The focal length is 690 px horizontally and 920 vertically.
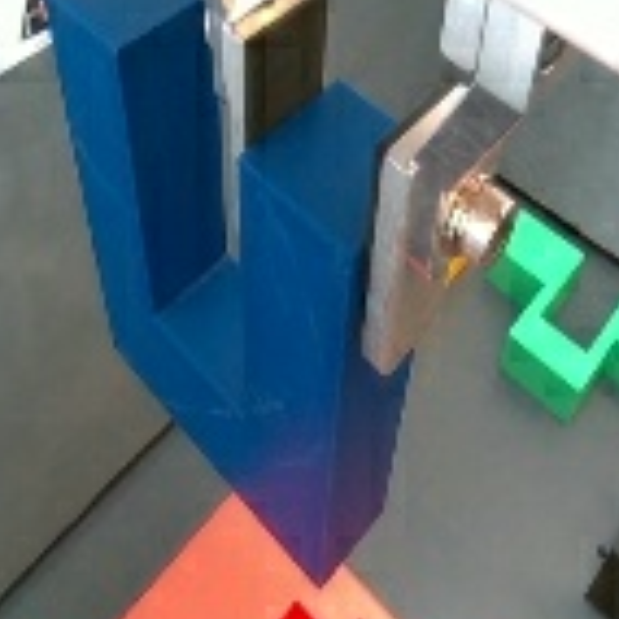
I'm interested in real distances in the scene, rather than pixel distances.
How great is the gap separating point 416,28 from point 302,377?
21.27 inches

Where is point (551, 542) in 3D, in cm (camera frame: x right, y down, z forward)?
(16.4, 11.9, 45.7)

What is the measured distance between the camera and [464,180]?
0.117m

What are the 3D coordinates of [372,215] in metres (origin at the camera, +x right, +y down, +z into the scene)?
(0.012, -0.013, 0.130)

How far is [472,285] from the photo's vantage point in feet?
1.915

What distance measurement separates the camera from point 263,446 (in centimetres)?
19.1

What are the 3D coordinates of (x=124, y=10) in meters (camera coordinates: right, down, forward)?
(-0.046, -0.055, 0.173)

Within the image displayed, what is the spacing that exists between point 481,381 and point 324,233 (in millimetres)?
419

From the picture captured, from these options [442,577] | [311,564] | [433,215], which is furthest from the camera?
[442,577]

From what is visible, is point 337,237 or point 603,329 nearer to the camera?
point 337,237

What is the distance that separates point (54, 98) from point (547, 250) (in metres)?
0.383

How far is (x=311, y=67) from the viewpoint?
0.496 ft

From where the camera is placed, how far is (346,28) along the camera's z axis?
62.7 centimetres

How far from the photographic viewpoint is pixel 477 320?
1.846ft

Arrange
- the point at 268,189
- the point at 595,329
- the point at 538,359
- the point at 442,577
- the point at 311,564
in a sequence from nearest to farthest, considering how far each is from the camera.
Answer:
the point at 268,189 → the point at 311,564 → the point at 442,577 → the point at 538,359 → the point at 595,329

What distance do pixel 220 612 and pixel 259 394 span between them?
0.713 ft

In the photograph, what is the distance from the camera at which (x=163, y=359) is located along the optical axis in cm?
21.9

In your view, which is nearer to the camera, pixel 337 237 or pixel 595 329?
pixel 337 237

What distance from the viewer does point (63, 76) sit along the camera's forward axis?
0.188 metres

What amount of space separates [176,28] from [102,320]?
31.5cm

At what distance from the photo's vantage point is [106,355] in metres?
0.465

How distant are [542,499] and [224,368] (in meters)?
0.341

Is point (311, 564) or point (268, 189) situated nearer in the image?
point (268, 189)
